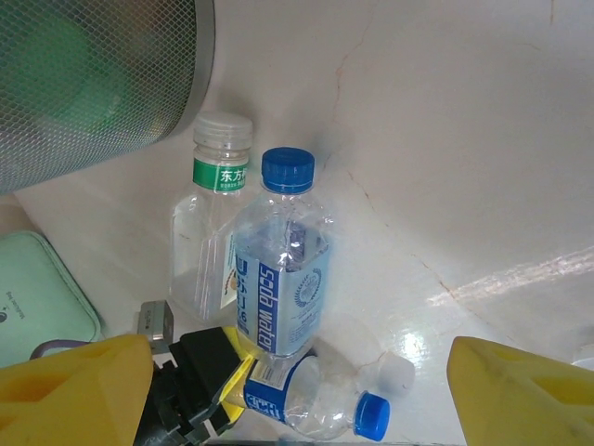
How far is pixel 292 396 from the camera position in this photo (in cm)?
28.0

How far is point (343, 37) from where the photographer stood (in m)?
0.203

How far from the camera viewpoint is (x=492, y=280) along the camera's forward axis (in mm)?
204

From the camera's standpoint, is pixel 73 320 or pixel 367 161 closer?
pixel 367 161

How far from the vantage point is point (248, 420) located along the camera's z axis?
0.458 metres

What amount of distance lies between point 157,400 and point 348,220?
198 mm

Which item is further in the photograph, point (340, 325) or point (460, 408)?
point (340, 325)

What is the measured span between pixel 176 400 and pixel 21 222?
623 millimetres

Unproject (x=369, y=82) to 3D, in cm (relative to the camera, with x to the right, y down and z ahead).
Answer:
(4.2, -7.9, 20.4)

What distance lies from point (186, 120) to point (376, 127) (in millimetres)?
161

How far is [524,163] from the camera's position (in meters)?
0.173

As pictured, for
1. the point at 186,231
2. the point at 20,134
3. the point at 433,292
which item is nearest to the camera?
the point at 20,134

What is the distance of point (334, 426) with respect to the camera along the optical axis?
0.281 m

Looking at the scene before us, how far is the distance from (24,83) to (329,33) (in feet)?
0.520

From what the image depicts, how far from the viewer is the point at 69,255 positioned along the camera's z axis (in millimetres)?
640

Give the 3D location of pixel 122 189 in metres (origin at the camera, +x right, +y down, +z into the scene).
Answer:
(-0.202, -0.040, 0.425)

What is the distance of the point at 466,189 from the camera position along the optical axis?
194 millimetres
